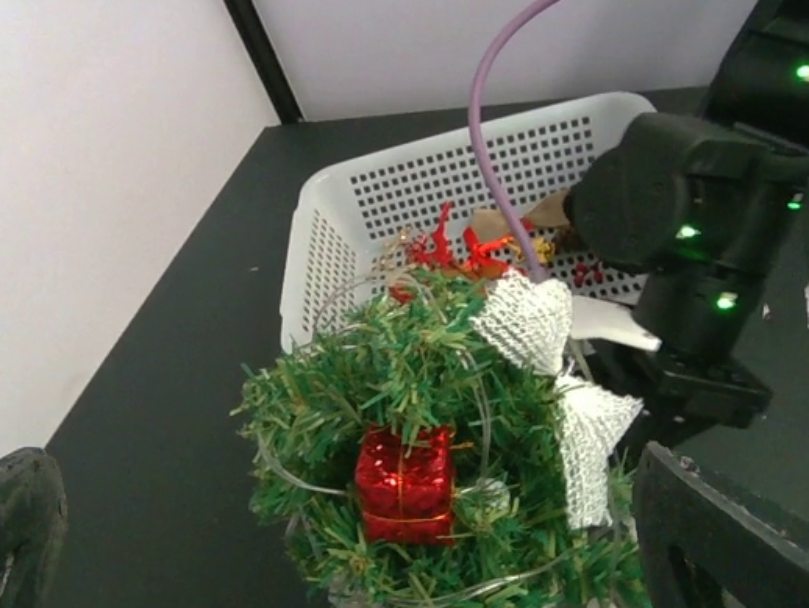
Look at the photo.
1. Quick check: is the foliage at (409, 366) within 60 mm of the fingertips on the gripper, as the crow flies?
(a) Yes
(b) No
b
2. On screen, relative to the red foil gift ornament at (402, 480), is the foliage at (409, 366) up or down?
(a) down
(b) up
b
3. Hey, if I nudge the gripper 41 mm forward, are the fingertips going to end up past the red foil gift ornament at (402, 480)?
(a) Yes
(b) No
b
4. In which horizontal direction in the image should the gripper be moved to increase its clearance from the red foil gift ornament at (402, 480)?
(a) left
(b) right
a
